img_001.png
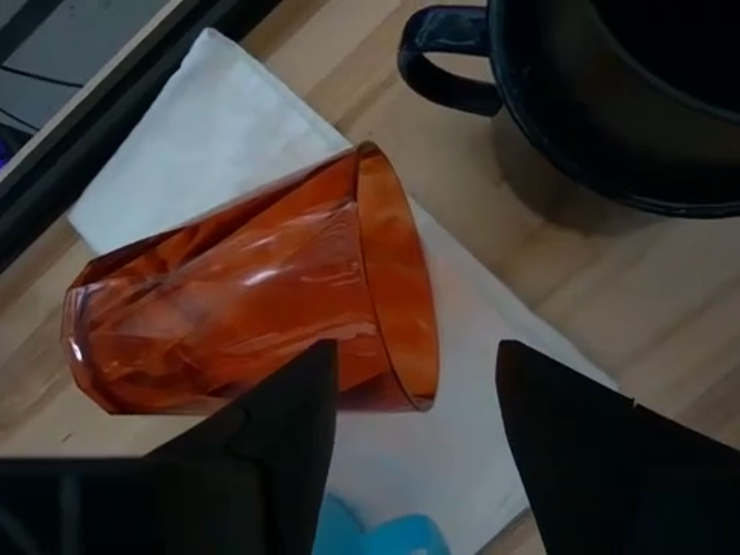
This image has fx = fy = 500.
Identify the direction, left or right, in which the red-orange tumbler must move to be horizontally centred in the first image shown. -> Right
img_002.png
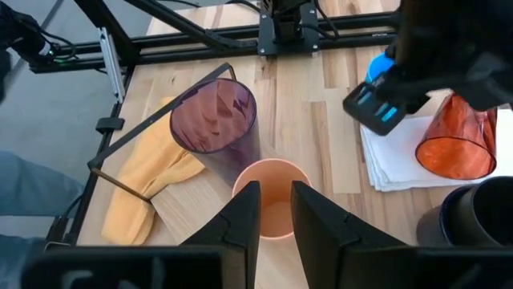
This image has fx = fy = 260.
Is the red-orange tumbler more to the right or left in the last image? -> Right
